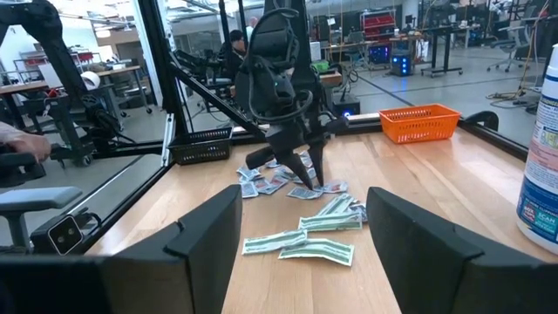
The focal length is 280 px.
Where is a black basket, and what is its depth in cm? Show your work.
Position in the image: (202, 146)
Edge pixels: (170, 151), (230, 142)
Span in the image = √((230 − 170)² + (151 − 142)²) = 61 px
Real span ≈ 14.2 cm
Depth = focal length × real span ÷ span in the image = 280 × 14.2 ÷ 61 = 65.2 cm
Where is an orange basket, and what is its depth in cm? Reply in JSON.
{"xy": [419, 123], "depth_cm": 62.7}
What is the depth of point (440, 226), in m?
0.072
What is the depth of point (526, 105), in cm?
278.0
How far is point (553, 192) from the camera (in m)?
0.288
